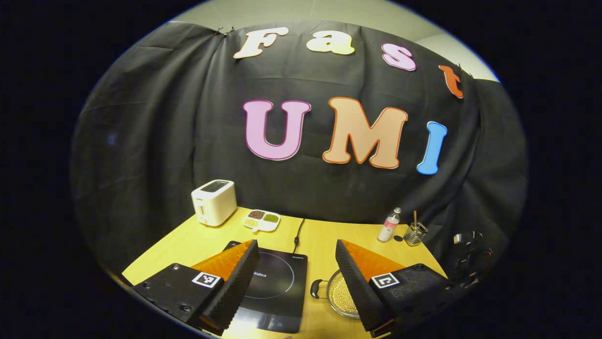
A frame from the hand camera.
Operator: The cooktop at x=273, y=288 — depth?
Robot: The image puts the cooktop at x=273, y=288 at a depth of 27.8 cm.
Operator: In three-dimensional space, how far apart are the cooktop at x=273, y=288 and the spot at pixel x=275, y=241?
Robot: The vector from the cooktop at x=273, y=288 to the spot at pixel x=275, y=241 has a length of 26.8 cm.
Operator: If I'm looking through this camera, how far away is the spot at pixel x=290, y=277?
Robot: The camera depth at the spot at pixel x=290, y=277 is 32.5 cm.
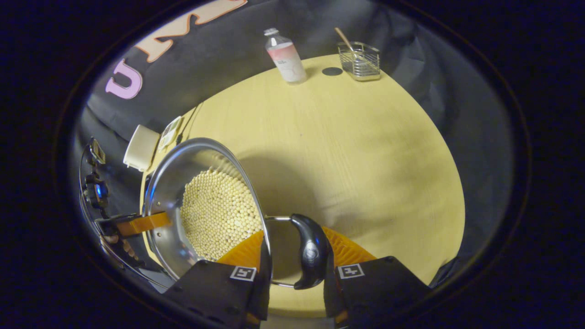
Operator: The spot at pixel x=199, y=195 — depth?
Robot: The image puts the spot at pixel x=199, y=195 at a depth of 21.0 cm.
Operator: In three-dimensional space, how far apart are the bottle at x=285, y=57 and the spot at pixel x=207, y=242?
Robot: The vector from the bottle at x=285, y=57 to the spot at pixel x=207, y=242 has a length of 43.0 cm.
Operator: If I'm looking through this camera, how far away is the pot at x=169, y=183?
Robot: The camera depth at the pot at x=169, y=183 is 19.8 cm.
